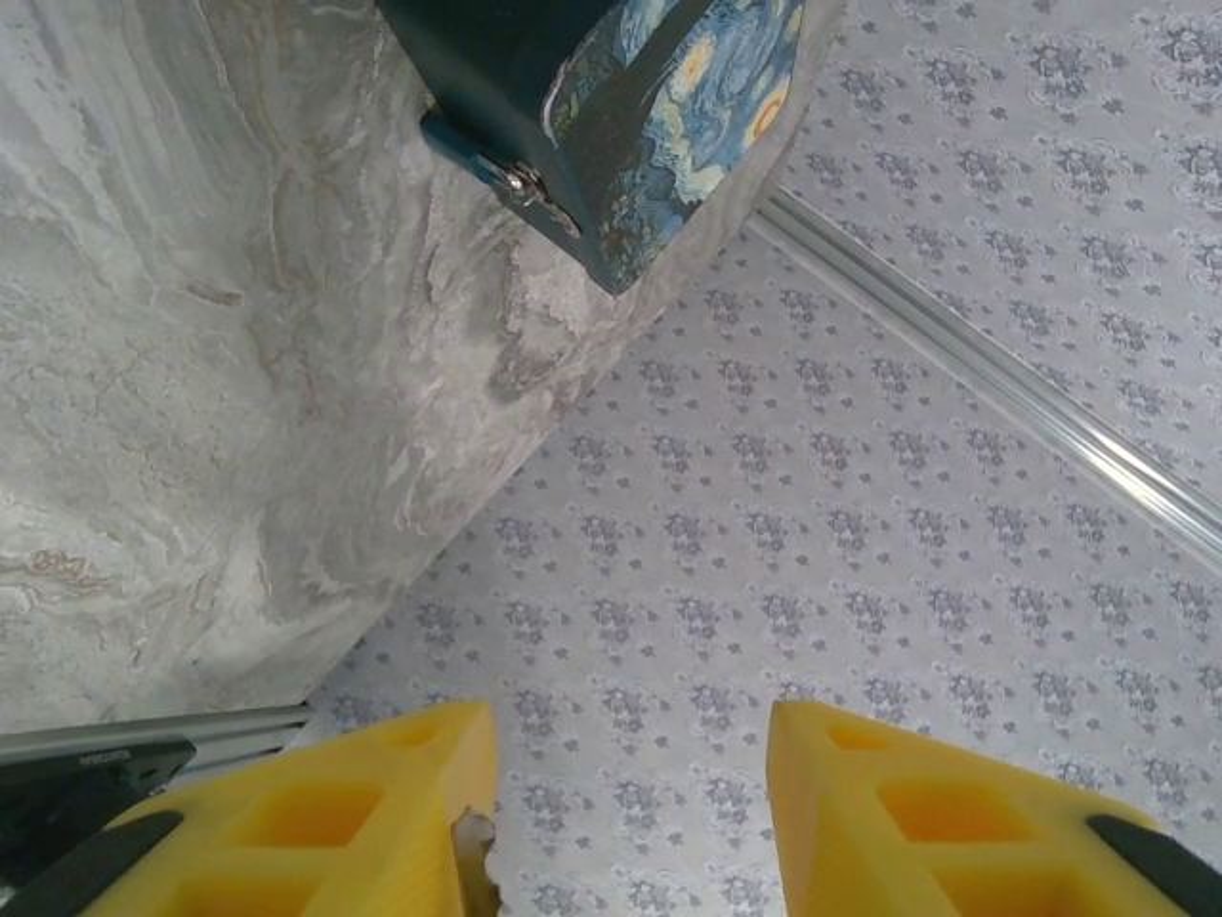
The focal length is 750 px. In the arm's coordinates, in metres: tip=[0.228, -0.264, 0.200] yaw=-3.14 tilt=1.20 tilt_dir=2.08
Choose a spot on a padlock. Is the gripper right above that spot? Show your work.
Padlock: pixel (501, 172)
Going straight down, the gripper lands: left of the picture
Offset right in the picture ≈ 0.104 m
Offset up in the picture ≈ -0.155 m
Picture right, in the arm's axes = (cos(yaw), sin(yaw)) = (cos(-3.14), sin(-3.14)) = (-1.000, -0.002)
Picture up, in the arm's axes = (-sin(yaw), cos(yaw)) = (0.002, -1.000)
Move = offset right × picture right + offset up × picture up = 0.104 × (-1.000, -0.002) + (-0.155) × (0.002, -1.000) = (-0.104, 0.155) m
New position = tip + move = (0.228, -0.264) + (-0.104, 0.155) = (0.124, -0.109) m
Distance to move = √((-0.104)² + 0.155²) = 0.187 m
Lined up (within 0.02 m)? 0.187 ≥ 0.02, so no
